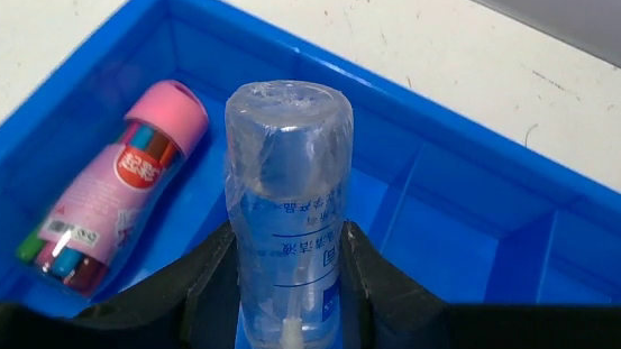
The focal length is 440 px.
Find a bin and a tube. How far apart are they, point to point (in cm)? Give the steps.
Bin: at (473, 245), depth ≈ 28.8 cm
Tube: at (125, 189), depth ≈ 22.4 cm
Offset across the image ≈ 20.5 cm
Depth offset = 28.8 - 22.4 = 6.4 cm
Total distance = sqrt(offset across the image^2 + depth offset^2) = sqrt(20.5^2 + 6.4^2) = 21.5 cm
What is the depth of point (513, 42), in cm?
38.3
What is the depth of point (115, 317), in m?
0.070
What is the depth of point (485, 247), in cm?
28.9
